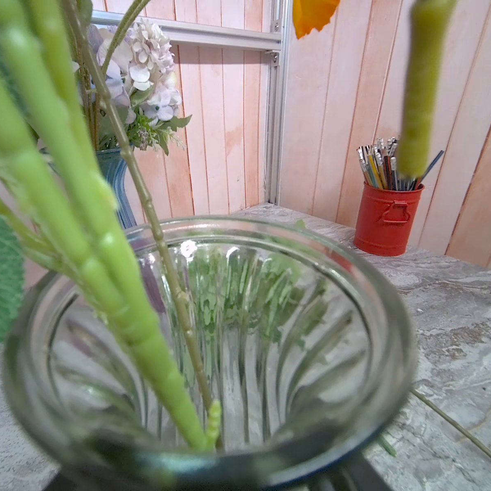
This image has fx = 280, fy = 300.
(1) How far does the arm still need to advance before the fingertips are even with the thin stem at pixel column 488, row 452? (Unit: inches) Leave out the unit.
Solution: 2.8
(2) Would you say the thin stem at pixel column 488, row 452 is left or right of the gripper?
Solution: right
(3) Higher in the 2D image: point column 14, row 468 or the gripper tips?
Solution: the gripper tips
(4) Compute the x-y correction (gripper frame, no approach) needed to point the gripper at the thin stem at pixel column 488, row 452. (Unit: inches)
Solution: right by 9.0 / down by 6.0
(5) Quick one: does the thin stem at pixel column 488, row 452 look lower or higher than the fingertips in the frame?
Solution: lower
